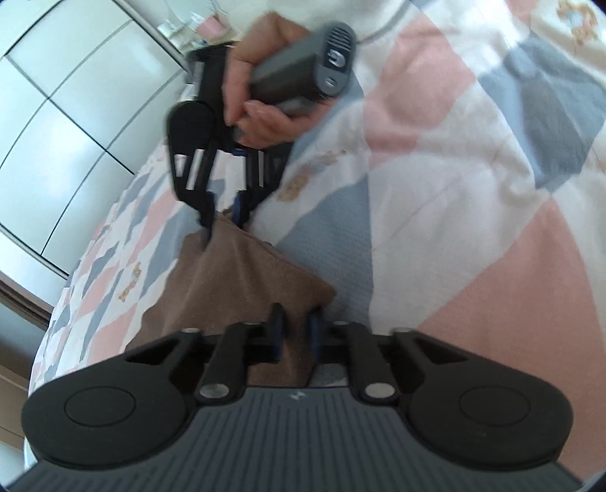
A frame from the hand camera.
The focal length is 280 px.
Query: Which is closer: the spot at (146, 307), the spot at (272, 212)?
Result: The spot at (272, 212).
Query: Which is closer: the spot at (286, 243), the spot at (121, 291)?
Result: The spot at (286, 243).
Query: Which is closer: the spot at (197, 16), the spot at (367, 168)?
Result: The spot at (367, 168).
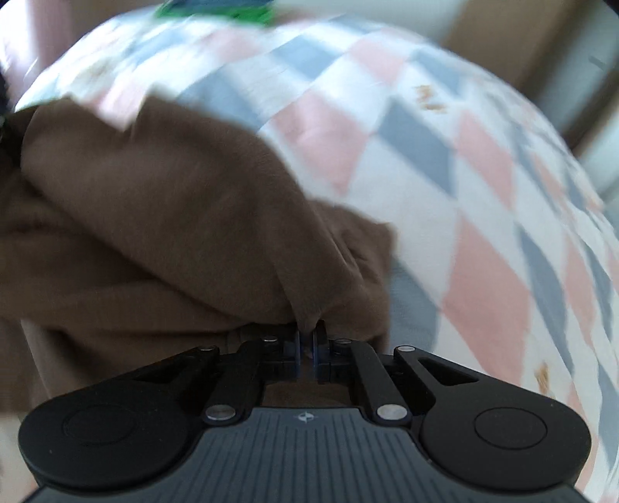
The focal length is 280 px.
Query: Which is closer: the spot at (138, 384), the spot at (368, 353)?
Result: The spot at (138, 384).
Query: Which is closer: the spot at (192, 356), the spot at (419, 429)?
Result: The spot at (419, 429).
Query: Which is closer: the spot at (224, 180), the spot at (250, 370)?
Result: The spot at (250, 370).
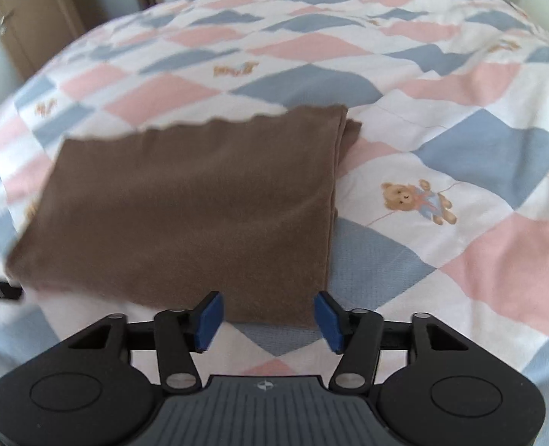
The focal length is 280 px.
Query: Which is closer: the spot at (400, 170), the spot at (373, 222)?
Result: The spot at (373, 222).
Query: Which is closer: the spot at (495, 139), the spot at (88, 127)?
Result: The spot at (495, 139).
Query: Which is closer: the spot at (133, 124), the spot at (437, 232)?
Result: The spot at (437, 232).
